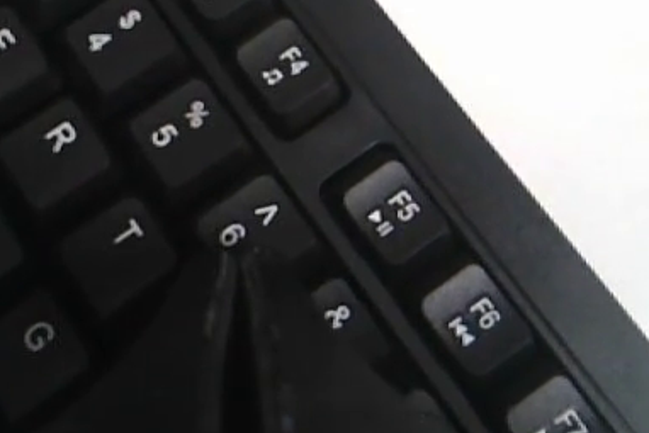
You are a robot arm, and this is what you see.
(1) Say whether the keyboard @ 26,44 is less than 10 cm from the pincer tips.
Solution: yes
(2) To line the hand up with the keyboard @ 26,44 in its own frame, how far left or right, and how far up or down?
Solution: 3.4 cm left, 3.8 cm up
